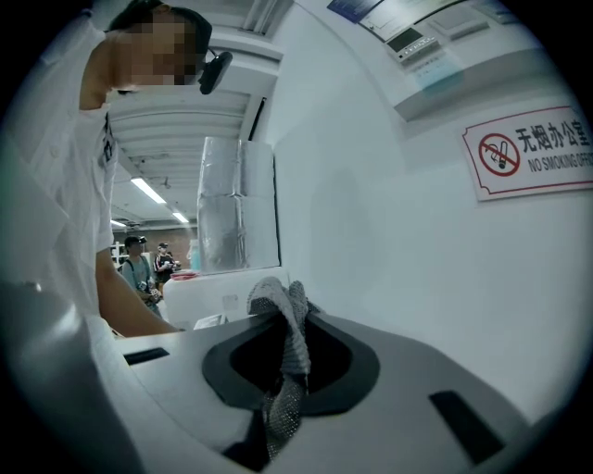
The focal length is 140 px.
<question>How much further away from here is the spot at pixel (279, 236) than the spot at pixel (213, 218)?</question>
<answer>That's about 138 mm.</answer>
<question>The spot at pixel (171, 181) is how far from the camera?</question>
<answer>Close to 2123 mm.</answer>
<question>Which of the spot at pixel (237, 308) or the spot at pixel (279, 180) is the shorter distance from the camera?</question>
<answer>The nearer one is the spot at pixel (237, 308).</answer>
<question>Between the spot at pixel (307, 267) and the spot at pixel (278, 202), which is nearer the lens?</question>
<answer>It looks like the spot at pixel (307, 267) is nearer.</answer>
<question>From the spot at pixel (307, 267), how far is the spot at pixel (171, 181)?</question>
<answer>Best guess: 3286 mm.</answer>
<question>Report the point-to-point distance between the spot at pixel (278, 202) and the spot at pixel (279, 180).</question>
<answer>About 112 mm.</answer>
